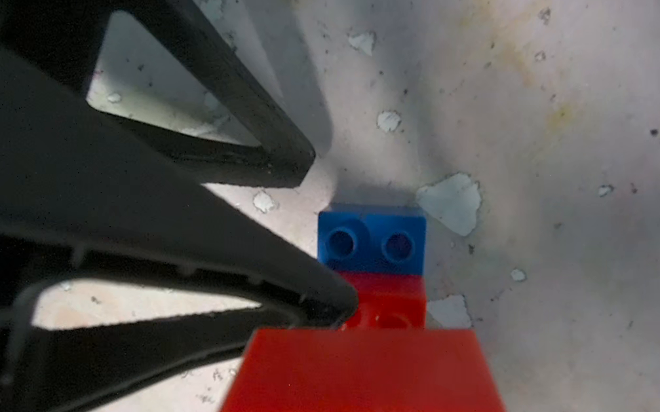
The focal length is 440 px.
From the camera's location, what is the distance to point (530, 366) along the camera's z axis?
144 mm

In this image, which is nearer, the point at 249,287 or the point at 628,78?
the point at 249,287

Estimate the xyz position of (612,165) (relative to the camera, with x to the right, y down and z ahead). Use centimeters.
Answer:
(8.8, -1.1, 13.4)

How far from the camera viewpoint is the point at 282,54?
145 millimetres

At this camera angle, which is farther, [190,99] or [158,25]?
[190,99]

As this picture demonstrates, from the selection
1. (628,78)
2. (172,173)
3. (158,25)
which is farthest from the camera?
(628,78)

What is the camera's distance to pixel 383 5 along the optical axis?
13.8 cm

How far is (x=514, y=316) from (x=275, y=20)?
0.388 ft

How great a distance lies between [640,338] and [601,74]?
81 millimetres

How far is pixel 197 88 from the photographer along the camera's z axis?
150 mm

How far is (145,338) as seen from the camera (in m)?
0.089

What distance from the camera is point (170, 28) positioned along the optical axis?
0.361ft

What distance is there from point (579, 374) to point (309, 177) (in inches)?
4.35

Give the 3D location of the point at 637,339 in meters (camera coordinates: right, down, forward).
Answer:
(0.102, 0.042, 0.139)

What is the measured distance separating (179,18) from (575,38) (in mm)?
111

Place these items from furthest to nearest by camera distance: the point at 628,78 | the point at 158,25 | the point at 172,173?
the point at 628,78 > the point at 158,25 > the point at 172,173

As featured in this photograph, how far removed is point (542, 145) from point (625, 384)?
81mm

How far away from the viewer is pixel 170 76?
0.495 feet

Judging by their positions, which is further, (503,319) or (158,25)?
(503,319)

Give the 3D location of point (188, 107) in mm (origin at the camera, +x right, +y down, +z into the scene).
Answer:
(-46, -30, 151)

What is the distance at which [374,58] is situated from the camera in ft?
0.461

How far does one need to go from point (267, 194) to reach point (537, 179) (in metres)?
0.088

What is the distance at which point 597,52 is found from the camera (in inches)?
5.17
